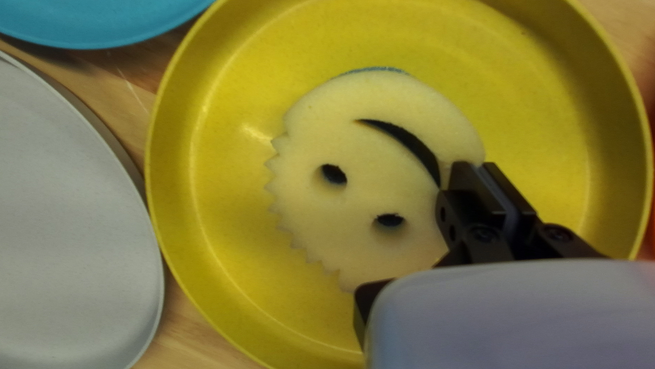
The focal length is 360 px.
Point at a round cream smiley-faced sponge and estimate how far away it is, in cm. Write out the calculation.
Pixel: (368, 198)
Edge pixels: (307, 257), (438, 92)
Apparent size = sqrt((438 - 307)**2 + (257 - 92)**2) = 211 px
Physical size ~ 10.1 cm
Distance from the camera = focal length * physical size / apparent size = 360 * 10.1 / 211 = 17.2 cm
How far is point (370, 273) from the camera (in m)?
0.185
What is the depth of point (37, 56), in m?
0.205
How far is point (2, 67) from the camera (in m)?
0.206
